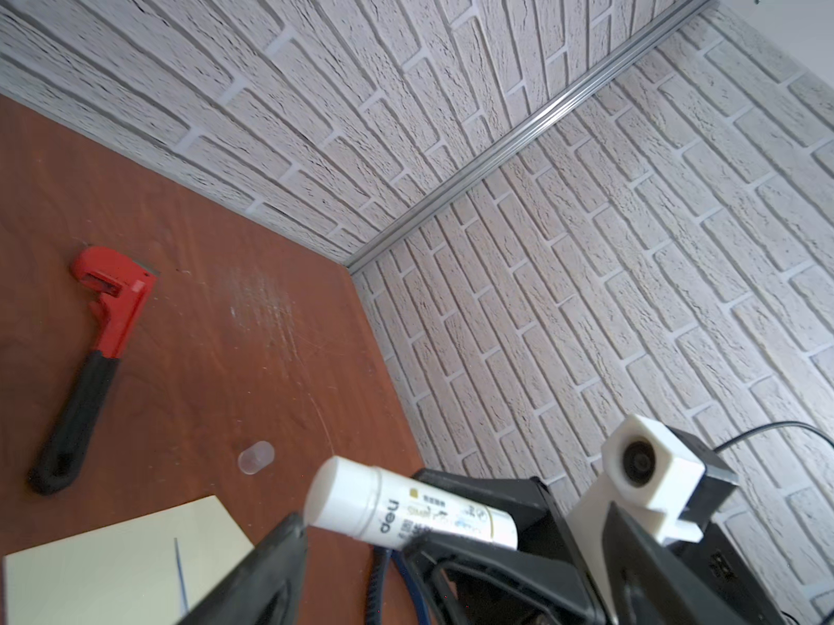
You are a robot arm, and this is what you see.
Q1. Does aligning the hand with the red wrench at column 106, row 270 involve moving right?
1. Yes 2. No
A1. 2

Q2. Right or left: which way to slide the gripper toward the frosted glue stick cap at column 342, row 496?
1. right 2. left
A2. 2

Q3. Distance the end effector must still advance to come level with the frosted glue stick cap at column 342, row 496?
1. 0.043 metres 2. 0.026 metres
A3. 2

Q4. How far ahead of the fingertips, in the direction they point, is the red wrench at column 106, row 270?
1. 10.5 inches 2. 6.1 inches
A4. 1

